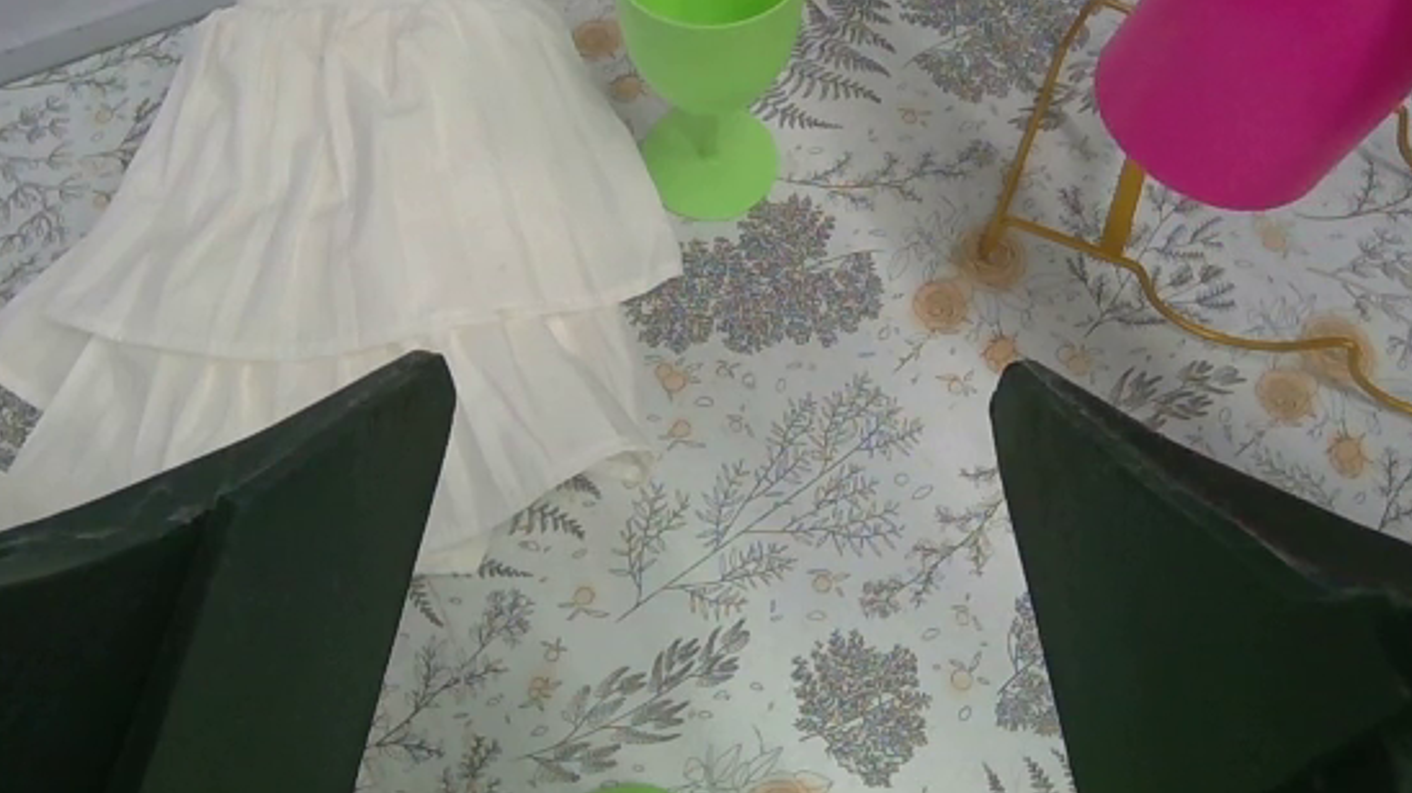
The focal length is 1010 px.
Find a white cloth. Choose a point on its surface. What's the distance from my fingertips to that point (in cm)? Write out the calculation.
Where the fingertips would meet: pixel (709, 381), depth ≈ 14.9 cm
White cloth: pixel (382, 166), depth ≈ 47.2 cm
Ahead = object depth − fingertip depth = 47.2 − 14.9 = 32.3 cm
Right of the fingertips ≈ -16.3 cm
Down from the fingertips ≈ -6.1 cm
Distance = √(ahead² + right² + down²) = √(32.3² + (-16.3)² + (-6.1)²) = 36.7 cm
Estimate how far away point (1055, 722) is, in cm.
43.1
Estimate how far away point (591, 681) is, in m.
0.432
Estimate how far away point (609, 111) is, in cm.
52.2
